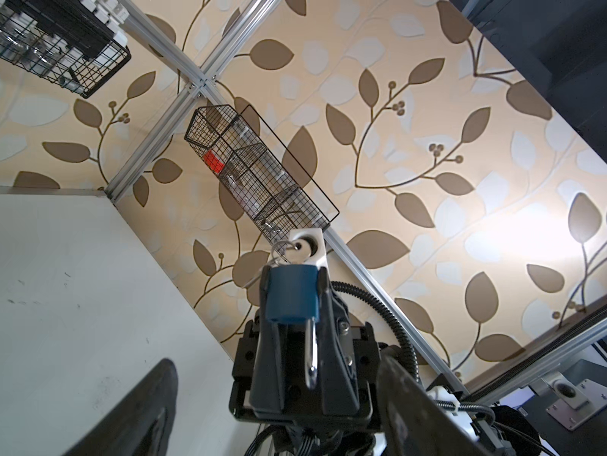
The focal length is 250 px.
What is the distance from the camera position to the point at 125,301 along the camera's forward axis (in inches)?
20.39

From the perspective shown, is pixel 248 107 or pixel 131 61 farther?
pixel 248 107

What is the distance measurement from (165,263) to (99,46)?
598 mm

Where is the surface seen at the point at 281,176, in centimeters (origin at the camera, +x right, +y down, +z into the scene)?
(-6.1, -12.3, 65.6)

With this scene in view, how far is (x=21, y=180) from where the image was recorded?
0.49m

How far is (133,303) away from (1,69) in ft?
1.44

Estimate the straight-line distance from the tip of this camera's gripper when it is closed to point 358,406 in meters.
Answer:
0.07

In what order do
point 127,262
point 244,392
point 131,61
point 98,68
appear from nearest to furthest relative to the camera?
point 244,392
point 98,68
point 131,61
point 127,262

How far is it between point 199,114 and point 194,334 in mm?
504

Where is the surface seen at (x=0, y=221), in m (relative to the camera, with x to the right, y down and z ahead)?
(-0.557, -0.011, 0.409)

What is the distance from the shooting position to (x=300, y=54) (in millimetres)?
655

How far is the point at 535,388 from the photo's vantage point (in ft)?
2.07

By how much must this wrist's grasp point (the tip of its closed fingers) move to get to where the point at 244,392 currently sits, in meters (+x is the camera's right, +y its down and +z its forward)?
(-0.030, 0.053, 0.075)

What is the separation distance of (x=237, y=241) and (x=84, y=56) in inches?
19.95

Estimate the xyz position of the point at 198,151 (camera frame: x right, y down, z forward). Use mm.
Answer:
(-257, -173, 592)

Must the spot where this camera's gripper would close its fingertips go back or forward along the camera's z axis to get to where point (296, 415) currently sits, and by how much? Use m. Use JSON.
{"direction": "forward", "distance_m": 0.051}

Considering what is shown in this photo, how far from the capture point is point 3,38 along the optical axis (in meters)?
0.21

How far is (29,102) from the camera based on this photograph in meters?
0.40

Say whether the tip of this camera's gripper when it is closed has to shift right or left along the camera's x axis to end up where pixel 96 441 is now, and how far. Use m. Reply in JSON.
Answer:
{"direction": "left", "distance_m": 0.039}

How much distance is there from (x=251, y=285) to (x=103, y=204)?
0.46m

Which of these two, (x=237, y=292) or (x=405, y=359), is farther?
(x=237, y=292)

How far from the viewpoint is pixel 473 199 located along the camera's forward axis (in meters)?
0.64

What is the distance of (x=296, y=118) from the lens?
2.191 feet

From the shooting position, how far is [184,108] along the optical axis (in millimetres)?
676

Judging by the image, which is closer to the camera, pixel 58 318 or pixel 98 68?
pixel 98 68

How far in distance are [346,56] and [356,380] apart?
696mm

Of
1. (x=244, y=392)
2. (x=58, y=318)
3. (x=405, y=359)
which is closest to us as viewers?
(x=244, y=392)
